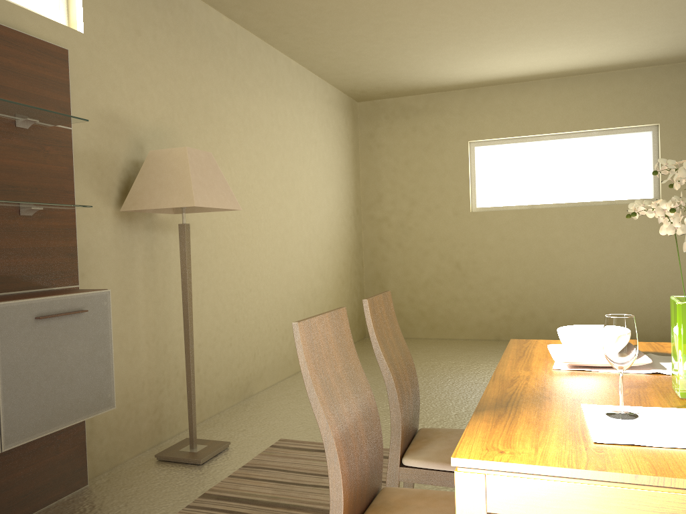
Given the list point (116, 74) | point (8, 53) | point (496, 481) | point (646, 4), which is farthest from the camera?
point (646, 4)

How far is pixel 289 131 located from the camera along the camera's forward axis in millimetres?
5608

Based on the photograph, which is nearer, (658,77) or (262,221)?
(262,221)

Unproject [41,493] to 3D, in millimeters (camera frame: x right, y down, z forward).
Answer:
(-1431, 1123, 2818)

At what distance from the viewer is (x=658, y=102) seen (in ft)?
20.9

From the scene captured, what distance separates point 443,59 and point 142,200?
3.69m

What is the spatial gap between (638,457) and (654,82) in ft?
20.8

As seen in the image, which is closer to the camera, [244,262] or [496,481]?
[496,481]

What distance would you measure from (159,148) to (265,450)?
1.99m

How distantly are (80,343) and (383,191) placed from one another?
5.25 m

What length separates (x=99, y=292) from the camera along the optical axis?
2736 millimetres

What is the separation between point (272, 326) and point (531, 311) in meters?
3.28

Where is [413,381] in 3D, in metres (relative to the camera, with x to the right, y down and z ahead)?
(0.27, 0.48, 2.28)

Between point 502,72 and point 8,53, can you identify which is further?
point 502,72

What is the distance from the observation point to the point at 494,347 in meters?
6.62

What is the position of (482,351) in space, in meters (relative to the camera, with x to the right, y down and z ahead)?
(1.51, 1.02, 6.41)

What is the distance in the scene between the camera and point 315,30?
4.95 metres

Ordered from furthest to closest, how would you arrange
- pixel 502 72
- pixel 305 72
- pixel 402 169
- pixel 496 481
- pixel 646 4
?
pixel 402 169
pixel 502 72
pixel 305 72
pixel 646 4
pixel 496 481

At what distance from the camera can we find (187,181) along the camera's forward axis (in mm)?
3230

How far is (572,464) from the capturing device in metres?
1.09

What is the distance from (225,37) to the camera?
4.56 meters

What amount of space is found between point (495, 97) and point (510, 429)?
6.22 metres

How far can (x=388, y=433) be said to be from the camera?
3765 millimetres
